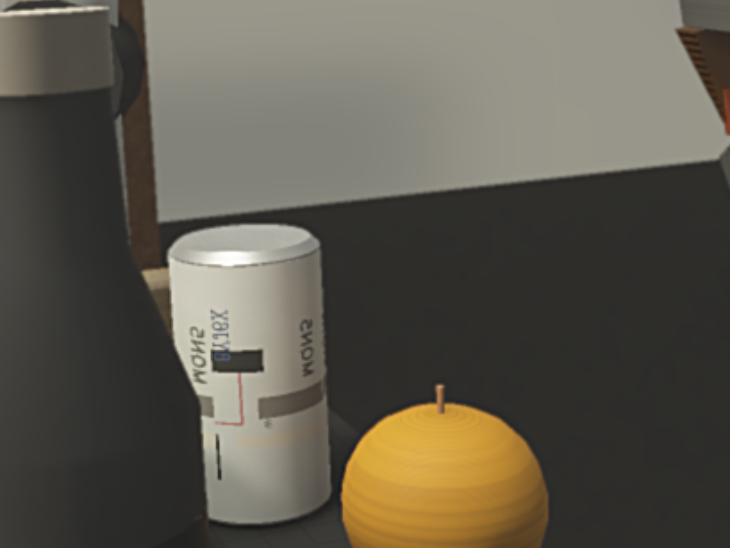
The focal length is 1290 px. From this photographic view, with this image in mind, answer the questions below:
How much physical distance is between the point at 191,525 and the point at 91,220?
2.88 inches

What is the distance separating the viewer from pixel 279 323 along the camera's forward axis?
53.9 centimetres

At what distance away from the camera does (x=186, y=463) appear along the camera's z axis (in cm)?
28.8

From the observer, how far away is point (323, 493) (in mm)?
574

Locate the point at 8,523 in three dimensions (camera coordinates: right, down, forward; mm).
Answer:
(-76, 53, 273)

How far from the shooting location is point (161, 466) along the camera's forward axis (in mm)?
280

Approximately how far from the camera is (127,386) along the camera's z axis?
27.6 centimetres

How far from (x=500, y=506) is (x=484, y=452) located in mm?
19

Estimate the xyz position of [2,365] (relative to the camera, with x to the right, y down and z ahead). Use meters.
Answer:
(-0.078, 0.020, 0.272)

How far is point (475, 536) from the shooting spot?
18.17 inches

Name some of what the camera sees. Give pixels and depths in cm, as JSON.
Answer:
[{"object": "can", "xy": [256, 370], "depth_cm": 53.9}, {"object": "bottle", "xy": [72, 415], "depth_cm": 27.0}]

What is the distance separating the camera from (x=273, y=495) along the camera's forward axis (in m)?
0.55

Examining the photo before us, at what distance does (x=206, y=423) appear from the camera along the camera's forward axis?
550 millimetres
